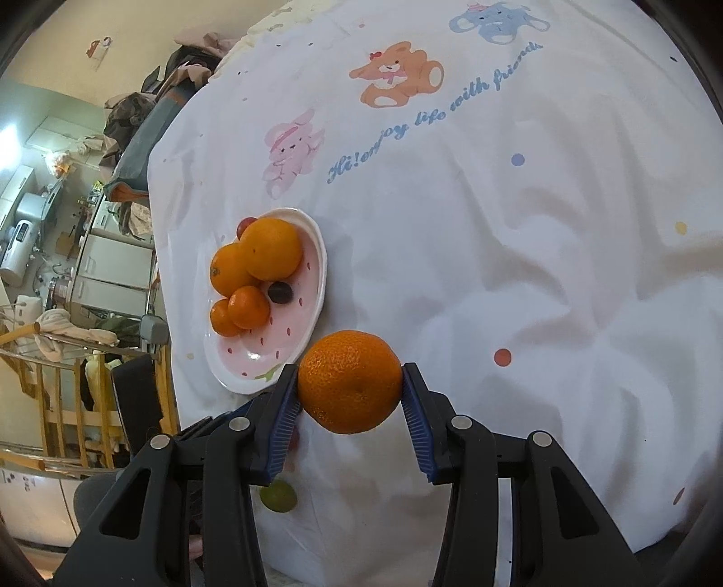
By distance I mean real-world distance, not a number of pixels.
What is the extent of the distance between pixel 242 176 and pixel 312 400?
1.246ft

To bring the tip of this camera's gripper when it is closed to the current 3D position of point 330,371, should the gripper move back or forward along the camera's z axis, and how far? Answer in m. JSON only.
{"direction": "back", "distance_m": 0.025}

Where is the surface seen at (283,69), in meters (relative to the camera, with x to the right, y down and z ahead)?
(-0.131, -0.450, 0.393)

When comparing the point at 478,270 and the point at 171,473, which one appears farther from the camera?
the point at 478,270

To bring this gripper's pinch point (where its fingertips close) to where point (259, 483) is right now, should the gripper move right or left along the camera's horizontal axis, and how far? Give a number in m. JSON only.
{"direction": "left", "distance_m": 0.026}

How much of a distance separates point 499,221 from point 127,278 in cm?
281.0

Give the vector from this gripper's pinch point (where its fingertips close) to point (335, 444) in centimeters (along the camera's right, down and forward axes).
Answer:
(-1.2, 7.5, 6.6)

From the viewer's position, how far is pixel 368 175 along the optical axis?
23.1 cm

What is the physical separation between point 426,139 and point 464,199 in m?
0.073

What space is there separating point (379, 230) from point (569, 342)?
0.519ft

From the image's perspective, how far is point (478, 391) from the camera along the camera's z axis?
14.3cm

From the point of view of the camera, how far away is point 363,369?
0.103 metres

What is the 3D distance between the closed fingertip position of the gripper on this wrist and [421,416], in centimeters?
5.1

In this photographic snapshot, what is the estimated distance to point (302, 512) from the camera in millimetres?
192

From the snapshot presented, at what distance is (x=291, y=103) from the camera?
34.8 cm

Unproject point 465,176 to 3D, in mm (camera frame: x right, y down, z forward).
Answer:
(84, -91, 178)

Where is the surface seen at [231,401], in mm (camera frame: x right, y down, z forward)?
(-136, 115, 283)

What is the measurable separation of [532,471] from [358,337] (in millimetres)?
83

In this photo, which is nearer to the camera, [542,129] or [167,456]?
[167,456]

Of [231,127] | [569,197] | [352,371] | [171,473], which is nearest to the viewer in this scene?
[171,473]

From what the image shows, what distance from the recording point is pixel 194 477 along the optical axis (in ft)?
0.204

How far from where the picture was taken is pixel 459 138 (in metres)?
0.185

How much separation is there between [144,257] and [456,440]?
9.813 feet

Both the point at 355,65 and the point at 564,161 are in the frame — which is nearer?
the point at 564,161

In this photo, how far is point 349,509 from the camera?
0.549 feet

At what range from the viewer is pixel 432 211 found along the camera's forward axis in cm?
19.0

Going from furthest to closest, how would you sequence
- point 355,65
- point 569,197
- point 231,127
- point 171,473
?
1. point 231,127
2. point 355,65
3. point 569,197
4. point 171,473
